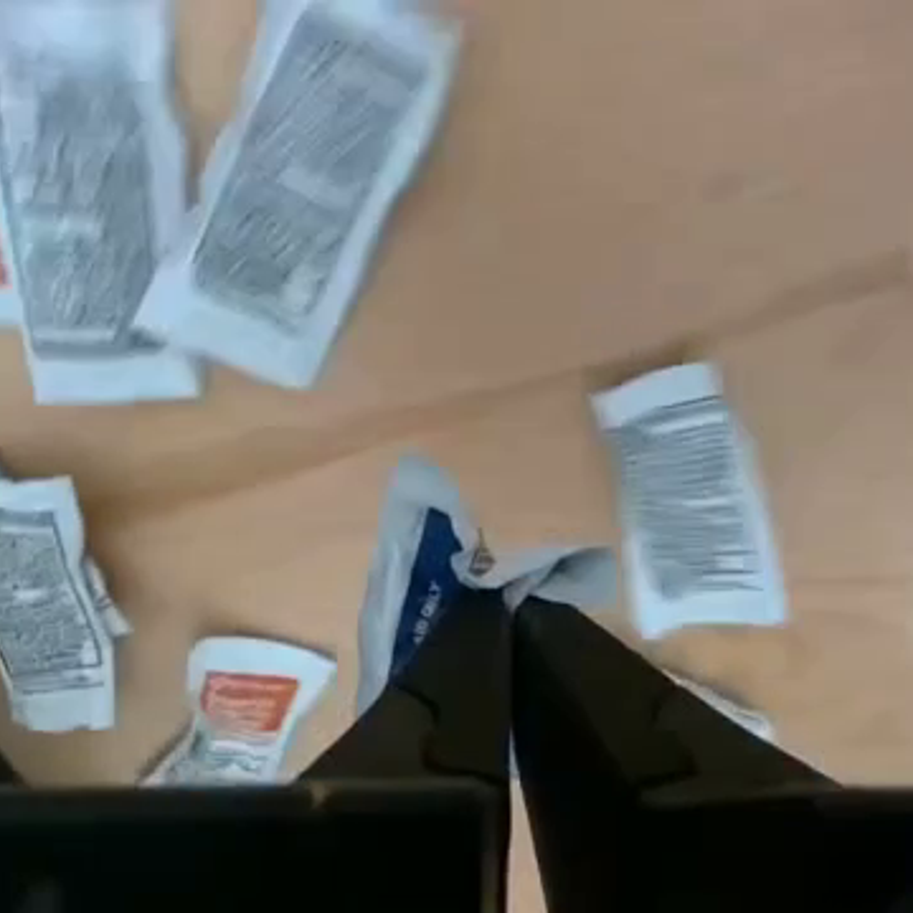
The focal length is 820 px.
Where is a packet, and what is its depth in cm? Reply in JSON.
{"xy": [325, 138], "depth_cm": 12.4}
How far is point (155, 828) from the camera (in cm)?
3.5
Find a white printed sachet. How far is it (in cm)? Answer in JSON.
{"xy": [698, 554], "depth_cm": 16.5}
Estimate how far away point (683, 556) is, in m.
0.165
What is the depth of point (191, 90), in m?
0.120
